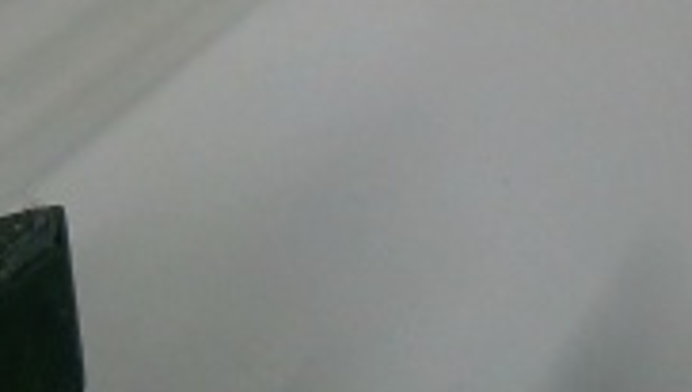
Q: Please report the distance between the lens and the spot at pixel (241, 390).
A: 13.6 cm
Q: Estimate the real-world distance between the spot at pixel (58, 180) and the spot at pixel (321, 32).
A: 6.2 cm
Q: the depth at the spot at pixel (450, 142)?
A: 16.5 cm
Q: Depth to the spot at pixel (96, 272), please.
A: 14.6 cm
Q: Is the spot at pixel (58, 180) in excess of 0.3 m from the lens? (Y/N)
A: N
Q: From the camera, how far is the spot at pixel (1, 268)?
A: 7.7 cm
